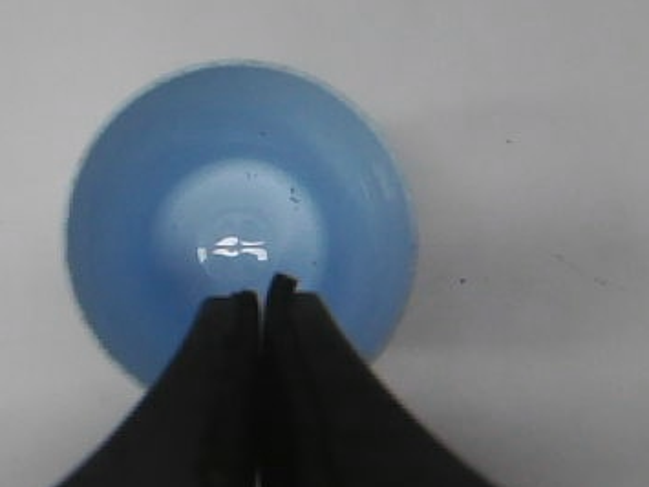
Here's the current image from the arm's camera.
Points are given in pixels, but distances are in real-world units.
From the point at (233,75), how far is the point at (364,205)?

about 4.7 cm

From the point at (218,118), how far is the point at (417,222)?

about 7.7 cm

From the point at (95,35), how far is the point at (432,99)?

about 10.7 cm

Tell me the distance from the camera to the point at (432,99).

about 28.0 cm

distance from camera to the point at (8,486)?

about 26.2 cm

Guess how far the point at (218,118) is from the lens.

about 23.1 cm

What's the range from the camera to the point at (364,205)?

about 22.1 cm

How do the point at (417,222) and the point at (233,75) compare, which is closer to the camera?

the point at (233,75)

